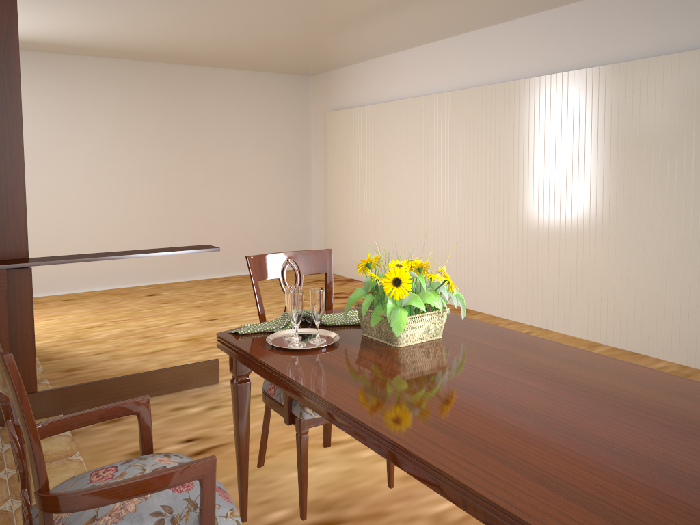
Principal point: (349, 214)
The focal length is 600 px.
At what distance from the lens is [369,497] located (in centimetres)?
228

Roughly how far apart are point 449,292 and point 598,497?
34.7 inches

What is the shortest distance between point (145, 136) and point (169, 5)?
2504mm

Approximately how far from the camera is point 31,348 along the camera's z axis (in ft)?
9.83

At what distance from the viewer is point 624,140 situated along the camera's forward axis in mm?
4069

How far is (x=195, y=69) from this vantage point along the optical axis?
6.89m

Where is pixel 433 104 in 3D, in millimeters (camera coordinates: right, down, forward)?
(779, -1031, 5671)

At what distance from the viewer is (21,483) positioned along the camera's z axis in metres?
1.11

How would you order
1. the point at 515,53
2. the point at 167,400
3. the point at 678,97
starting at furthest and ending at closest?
the point at 515,53
the point at 678,97
the point at 167,400

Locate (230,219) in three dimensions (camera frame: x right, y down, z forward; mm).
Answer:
(-1431, 59, 7207)

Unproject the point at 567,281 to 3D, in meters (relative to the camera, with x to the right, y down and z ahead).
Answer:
(1.62, 0.51, 4.50)

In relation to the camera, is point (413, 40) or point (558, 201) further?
point (413, 40)

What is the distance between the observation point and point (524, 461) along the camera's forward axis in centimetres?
97

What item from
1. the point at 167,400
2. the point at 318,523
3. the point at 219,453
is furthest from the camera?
the point at 167,400

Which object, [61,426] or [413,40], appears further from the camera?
[413,40]

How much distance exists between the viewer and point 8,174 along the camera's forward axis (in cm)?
301

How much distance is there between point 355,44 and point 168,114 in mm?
2330

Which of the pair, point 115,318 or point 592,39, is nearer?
point 592,39

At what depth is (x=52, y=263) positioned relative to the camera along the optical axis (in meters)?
2.96

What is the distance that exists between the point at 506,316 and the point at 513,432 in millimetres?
4093

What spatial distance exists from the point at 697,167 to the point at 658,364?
1255 millimetres

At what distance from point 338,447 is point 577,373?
62.6 inches

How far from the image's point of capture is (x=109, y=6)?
14.5 feet
